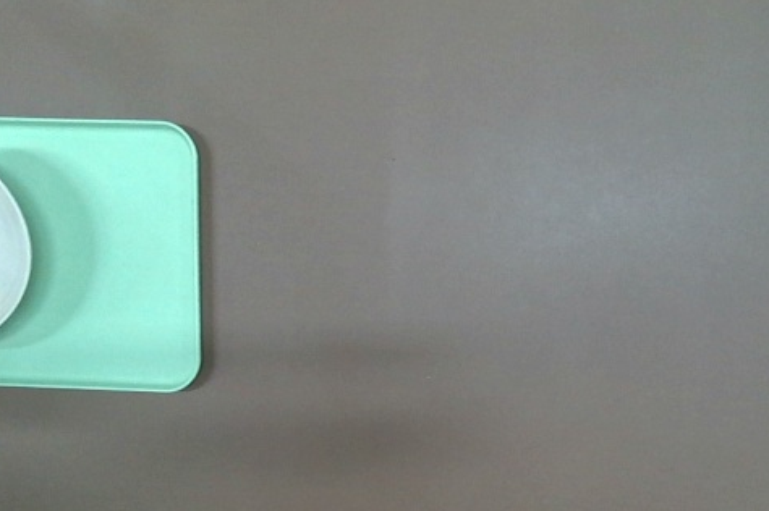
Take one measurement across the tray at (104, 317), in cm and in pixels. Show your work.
Physical span: about 26.8 cm
Edges: (65, 120), (65, 387)
Span in pixels = 387 - 120 = 267 px
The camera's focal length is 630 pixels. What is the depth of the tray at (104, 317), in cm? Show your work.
Distance from the camera = focal length * physical span / span in pixels = 630 * 26.8 / 267 = 63.2 cm
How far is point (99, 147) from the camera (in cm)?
61.2
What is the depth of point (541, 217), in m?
0.606
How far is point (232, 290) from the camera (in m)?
0.627
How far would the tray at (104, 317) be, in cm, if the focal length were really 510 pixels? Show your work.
Distance from the camera = focal length * physical span / span in pixels = 510 * 26.8 / 267 = 51.2 cm
